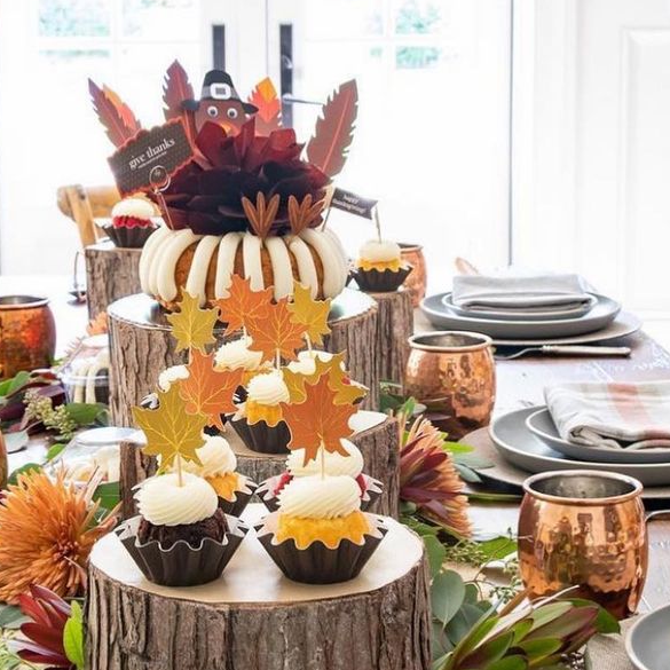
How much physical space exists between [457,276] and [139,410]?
1665 millimetres

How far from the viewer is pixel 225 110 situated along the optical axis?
4.97 ft

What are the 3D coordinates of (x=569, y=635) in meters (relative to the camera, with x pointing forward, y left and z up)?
(0.96, -0.14, -0.17)

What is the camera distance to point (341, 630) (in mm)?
817

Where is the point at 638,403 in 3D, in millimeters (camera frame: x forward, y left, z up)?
(1709, -309, -71)

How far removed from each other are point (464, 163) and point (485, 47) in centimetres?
29

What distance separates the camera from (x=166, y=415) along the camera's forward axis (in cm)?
85

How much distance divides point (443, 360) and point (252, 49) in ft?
8.18

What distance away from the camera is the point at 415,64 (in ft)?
13.7

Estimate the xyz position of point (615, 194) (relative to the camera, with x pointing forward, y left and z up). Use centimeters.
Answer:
(406, -67, 34)

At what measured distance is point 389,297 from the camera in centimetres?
181

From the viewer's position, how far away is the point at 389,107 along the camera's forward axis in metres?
4.19

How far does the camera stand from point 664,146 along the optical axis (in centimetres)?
406

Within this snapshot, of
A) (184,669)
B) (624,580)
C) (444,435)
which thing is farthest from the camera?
(444,435)

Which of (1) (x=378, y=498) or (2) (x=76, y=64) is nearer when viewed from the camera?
(1) (x=378, y=498)

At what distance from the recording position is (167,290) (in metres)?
1.43

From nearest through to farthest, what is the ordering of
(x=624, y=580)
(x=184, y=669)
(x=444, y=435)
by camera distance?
(x=184, y=669)
(x=624, y=580)
(x=444, y=435)

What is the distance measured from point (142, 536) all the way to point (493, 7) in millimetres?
3493

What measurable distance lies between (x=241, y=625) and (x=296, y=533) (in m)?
0.05

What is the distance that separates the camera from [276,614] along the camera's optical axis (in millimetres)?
805

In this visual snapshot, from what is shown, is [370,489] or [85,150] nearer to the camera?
[370,489]

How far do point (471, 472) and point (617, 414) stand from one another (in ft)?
0.70
